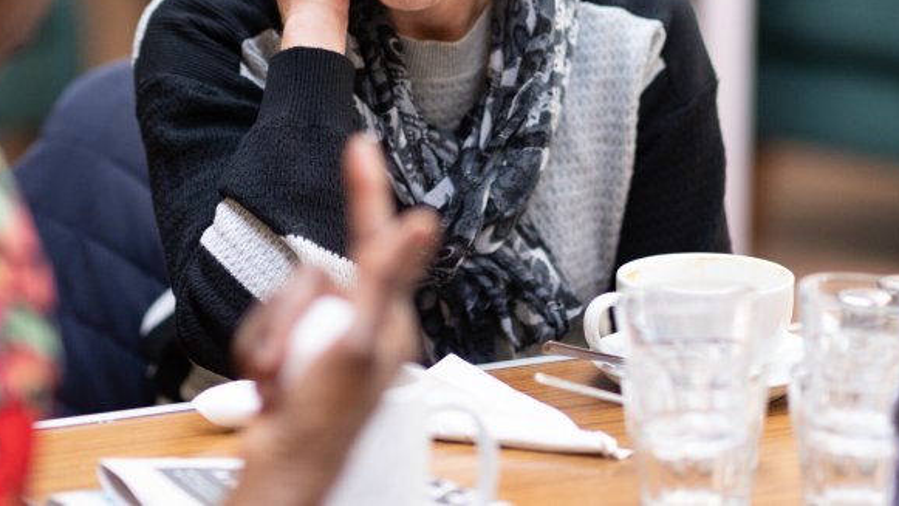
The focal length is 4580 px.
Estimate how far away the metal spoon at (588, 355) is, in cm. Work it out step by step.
Edges: (544, 345), (624, 363)
Real span parallel to the image plane ≈ 4.9 cm
Span in pixels = √((624 - 544)² + (363 - 345)²) = 82 px
Depth = focal length · real span / span in pixels = 4580 · 4.9 / 82 = 273.7 cm
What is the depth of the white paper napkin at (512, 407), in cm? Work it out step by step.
Edges: (431, 427), (629, 450)
Real span parallel to the image plane ≈ 11.3 cm
Span in pixels = √((629 - 431)² + (450 - 427)²) = 199 px
Depth = focal length · real span / span in pixels = 4580 · 11.3 / 199 = 260.1 cm
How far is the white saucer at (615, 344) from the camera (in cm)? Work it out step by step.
Edges: (597, 367), (797, 363)
Real span parallel to the image plane ≈ 11.7 cm
Span in pixels = √((797 - 597)² + (367 - 363)²) = 200 px
Depth = focal length · real span / span in pixels = 4580 · 11.7 / 200 = 267.9 cm
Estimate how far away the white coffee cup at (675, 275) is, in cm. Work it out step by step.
Edges: (588, 304), (795, 294)
Real span parallel to the image plane ≈ 12.0 cm
Span in pixels = √((795 - 588)² + (304 - 294)²) = 207 px
Depth = focal length · real span / span in pixels = 4580 · 12.0 / 207 = 265.5 cm
